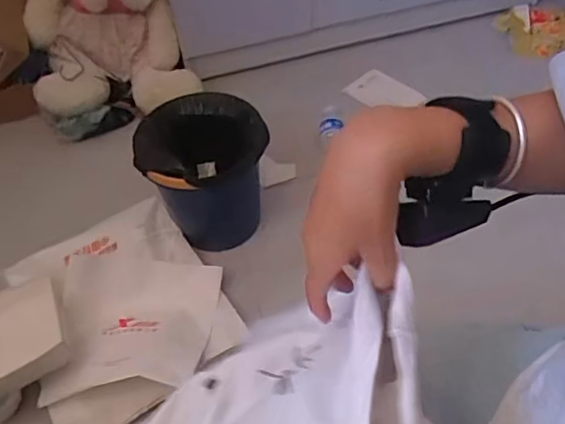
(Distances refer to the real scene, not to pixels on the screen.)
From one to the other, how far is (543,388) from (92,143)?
4.862ft

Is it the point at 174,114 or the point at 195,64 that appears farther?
the point at 195,64

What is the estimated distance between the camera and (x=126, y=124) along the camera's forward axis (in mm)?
1682

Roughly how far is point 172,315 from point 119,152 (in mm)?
672

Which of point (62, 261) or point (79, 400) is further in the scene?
point (62, 261)

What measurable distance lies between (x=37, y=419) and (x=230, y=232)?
0.565m

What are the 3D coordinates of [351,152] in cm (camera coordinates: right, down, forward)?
(4.0, -3.4, 32.0)

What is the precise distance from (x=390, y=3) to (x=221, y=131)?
0.821 metres

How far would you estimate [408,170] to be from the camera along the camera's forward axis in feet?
1.074

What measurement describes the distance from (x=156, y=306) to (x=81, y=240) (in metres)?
0.239

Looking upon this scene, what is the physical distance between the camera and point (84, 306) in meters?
1.135

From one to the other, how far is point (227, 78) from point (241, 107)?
58.5 cm

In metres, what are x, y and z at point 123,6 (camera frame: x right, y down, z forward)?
(-0.492, -0.638, 1.722)

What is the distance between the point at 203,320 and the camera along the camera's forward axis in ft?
3.950

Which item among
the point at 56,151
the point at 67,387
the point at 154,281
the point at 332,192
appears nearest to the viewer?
the point at 332,192

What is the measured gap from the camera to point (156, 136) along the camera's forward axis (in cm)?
121.5

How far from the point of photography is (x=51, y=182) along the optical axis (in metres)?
1.661

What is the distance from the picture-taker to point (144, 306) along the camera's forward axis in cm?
118.7

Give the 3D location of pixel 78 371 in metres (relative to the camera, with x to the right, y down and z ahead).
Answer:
(-0.382, 0.299, 1.040)

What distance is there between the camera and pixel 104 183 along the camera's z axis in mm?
1702

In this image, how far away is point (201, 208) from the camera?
1.274 metres

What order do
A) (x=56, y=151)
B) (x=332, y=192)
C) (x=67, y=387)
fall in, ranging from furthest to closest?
(x=56, y=151) → (x=67, y=387) → (x=332, y=192)

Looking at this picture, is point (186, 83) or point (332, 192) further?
point (186, 83)
